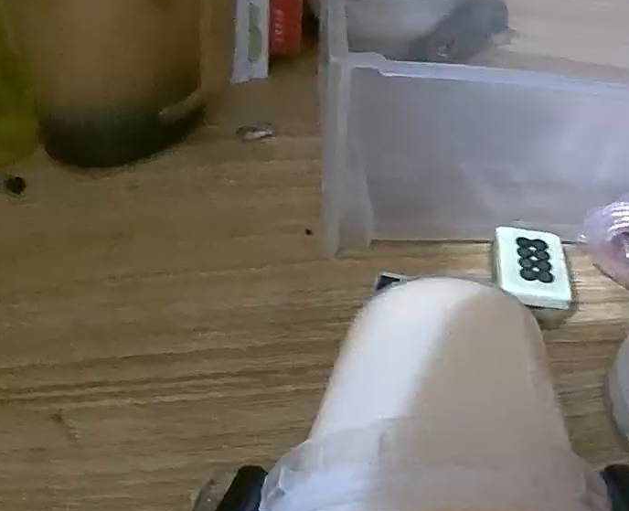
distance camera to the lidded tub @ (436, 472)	3 inches
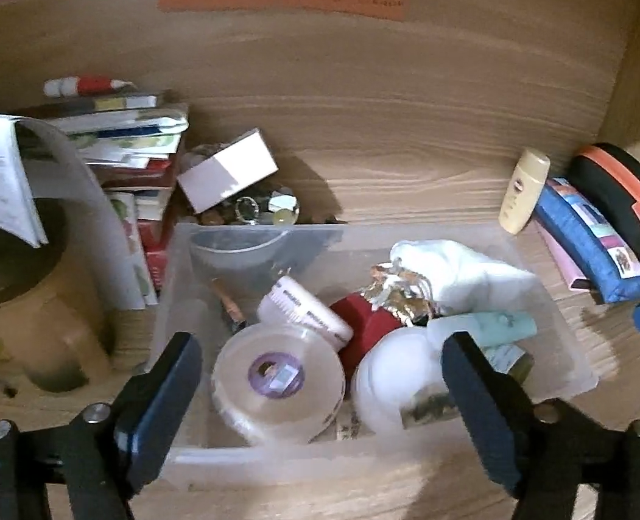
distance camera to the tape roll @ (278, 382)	7 inches
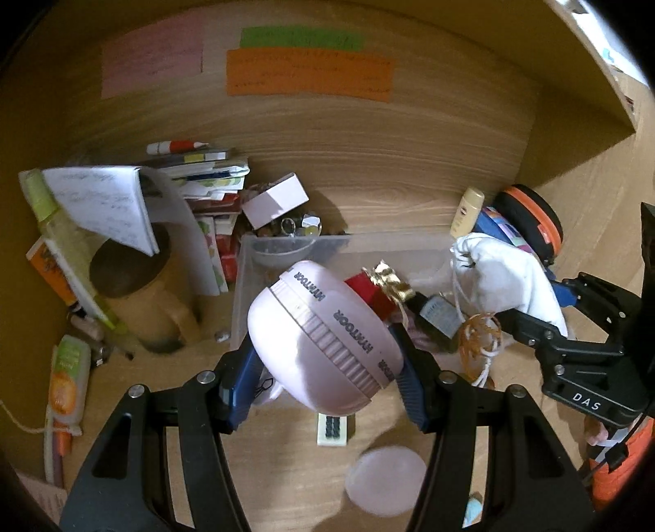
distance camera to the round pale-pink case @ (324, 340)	3 inches
